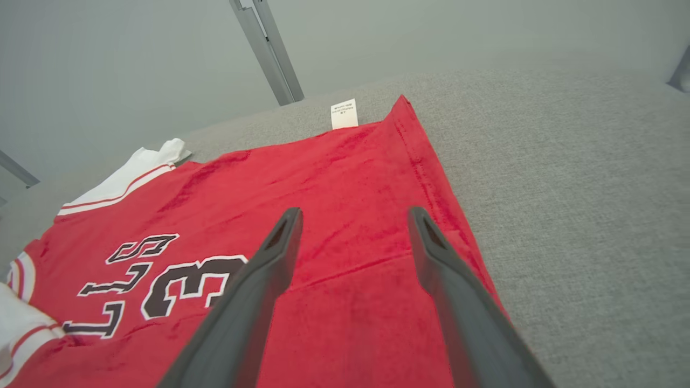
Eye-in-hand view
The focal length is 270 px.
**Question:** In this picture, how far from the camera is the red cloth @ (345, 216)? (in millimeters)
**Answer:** 191 millimeters

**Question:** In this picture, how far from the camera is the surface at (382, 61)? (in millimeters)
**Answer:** 639 millimeters

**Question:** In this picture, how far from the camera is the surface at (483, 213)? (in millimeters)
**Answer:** 171 millimeters

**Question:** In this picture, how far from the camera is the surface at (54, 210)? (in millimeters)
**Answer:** 347 millimeters

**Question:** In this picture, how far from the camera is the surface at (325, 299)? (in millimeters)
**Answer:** 154 millimeters

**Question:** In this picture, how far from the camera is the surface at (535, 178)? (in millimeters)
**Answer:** 181 millimeters

